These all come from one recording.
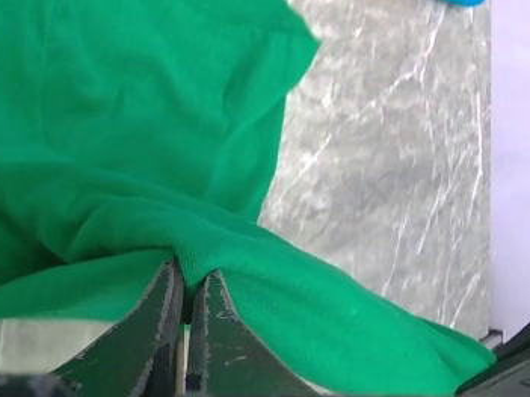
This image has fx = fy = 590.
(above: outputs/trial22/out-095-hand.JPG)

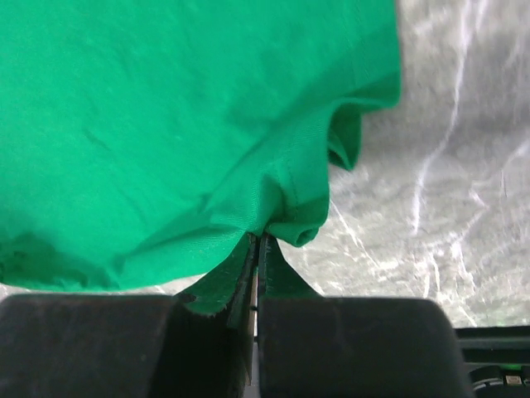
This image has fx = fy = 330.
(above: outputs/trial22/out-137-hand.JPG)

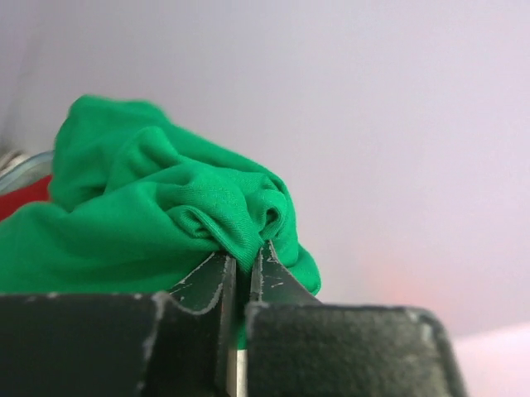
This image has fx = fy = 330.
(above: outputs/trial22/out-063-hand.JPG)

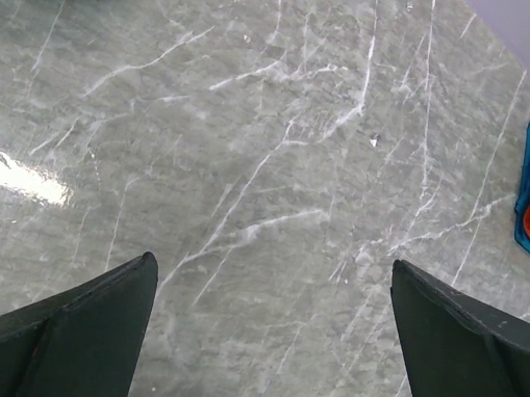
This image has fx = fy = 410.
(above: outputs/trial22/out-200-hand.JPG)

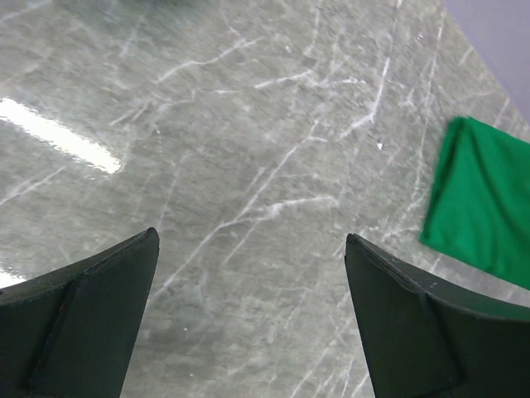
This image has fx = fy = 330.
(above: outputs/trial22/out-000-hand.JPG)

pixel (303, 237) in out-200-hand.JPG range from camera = 0.394 m
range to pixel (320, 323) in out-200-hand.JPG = 0.392 m
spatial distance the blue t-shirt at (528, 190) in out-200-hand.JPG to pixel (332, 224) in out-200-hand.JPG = 0.378 m
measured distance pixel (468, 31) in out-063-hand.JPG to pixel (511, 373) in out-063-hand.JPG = 0.880 m
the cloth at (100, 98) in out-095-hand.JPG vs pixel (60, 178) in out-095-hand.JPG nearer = Pixel (60, 178) in out-095-hand.JPG
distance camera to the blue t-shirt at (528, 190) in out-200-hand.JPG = 0.594 m
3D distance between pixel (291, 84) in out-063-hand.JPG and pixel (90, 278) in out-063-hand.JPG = 0.352 m
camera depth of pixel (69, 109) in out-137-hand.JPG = 0.215 m
